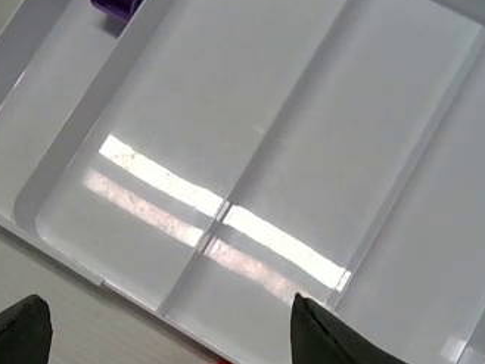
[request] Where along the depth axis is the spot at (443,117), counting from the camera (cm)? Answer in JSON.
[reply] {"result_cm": 36.9}
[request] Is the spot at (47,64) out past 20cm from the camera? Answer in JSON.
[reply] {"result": true}
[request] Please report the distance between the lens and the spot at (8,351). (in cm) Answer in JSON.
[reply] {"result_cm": 11.0}
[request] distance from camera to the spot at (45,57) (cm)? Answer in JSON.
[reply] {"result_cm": 38.1}
